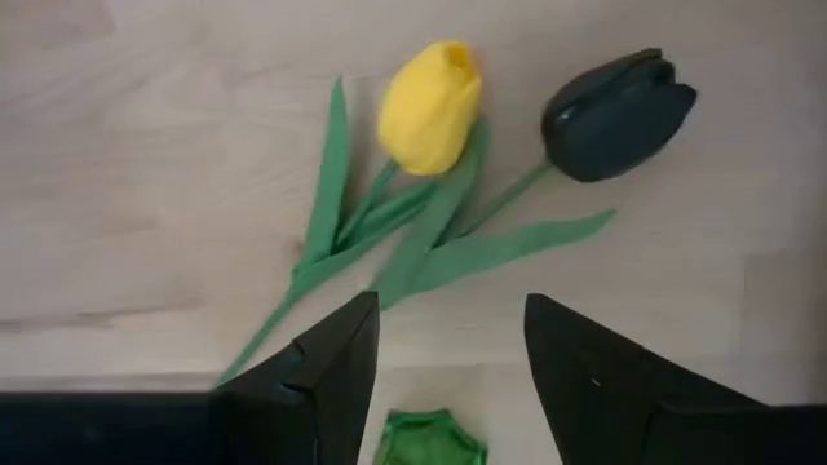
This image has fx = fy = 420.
Lengthwise, the loose yellow tulip seen at 430,106 comes in at around 5 cm.
The real-world width of the loose yellow tulip seen at 430,106 is close to 3 cm.
The loose yellow tulip seen at 430,106 appears at a camera distance of 14 cm.
